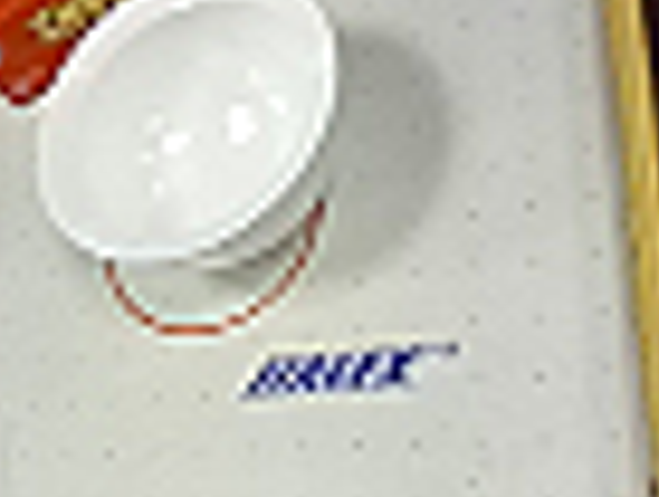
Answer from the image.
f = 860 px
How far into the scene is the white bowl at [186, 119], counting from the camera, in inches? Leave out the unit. 16.9
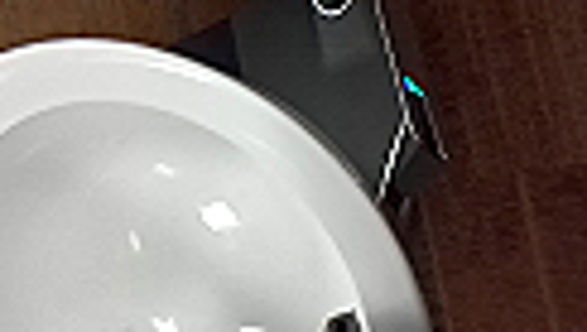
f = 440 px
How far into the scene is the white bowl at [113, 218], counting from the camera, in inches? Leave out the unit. 7.0
